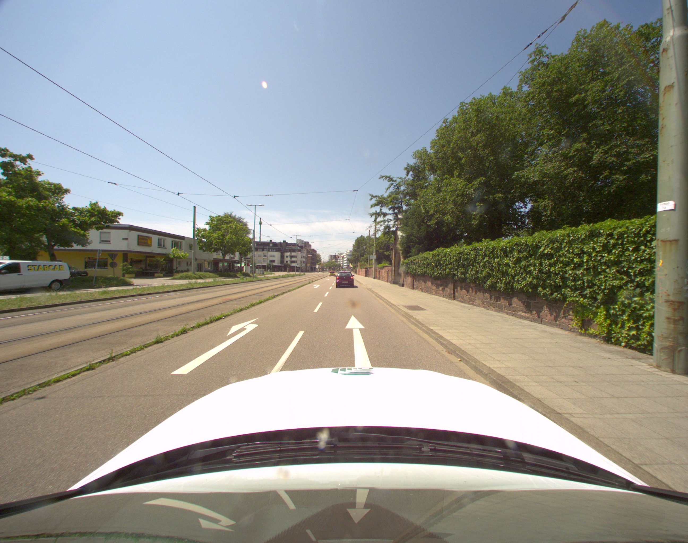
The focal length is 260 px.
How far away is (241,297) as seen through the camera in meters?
14.1

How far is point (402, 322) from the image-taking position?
7.43m

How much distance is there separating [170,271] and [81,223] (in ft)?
87.2

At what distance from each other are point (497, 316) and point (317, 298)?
8880 millimetres

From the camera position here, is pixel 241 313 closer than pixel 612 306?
No

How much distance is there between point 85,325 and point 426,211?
17.6 meters

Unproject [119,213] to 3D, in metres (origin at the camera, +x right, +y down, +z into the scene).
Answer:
(-20.78, -5.05, 23.29)

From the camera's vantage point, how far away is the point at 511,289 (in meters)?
7.89

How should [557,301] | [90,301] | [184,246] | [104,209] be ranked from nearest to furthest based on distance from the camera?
[557,301] < [90,301] < [104,209] < [184,246]

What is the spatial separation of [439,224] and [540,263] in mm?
13073

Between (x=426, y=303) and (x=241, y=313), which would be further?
(x=426, y=303)

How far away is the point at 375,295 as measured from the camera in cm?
1540

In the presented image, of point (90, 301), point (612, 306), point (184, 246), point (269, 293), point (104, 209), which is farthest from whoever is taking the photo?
point (184, 246)

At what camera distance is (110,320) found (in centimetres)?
769

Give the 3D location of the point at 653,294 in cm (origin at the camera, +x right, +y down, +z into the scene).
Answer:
(440, 35, 372)

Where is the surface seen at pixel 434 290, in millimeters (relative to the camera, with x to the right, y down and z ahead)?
(4867, 1158, 14634)

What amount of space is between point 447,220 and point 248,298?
11.8m

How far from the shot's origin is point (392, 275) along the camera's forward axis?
86.4ft

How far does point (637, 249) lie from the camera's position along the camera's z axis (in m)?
4.38

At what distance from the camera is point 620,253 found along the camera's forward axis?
15.2 feet

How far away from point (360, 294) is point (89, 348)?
12410mm

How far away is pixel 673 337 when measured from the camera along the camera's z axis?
139 inches
